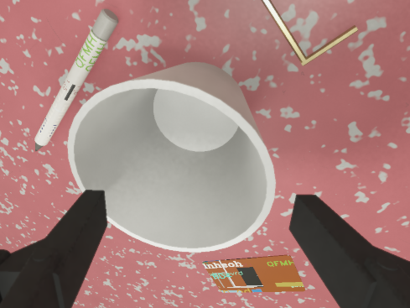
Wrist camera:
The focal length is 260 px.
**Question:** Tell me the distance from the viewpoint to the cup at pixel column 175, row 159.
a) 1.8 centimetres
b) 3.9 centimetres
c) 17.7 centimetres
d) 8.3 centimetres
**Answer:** c) 17.7 centimetres

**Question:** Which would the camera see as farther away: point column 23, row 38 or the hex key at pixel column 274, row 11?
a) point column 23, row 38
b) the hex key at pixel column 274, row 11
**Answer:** a) point column 23, row 38

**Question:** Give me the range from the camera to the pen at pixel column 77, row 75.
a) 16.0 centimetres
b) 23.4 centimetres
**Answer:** a) 16.0 centimetres

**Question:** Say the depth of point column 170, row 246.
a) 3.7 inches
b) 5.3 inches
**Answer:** b) 5.3 inches

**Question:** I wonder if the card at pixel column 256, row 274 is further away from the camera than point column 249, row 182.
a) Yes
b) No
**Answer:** a) Yes

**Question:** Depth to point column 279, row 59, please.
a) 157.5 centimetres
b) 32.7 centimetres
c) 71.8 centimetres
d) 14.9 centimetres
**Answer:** d) 14.9 centimetres

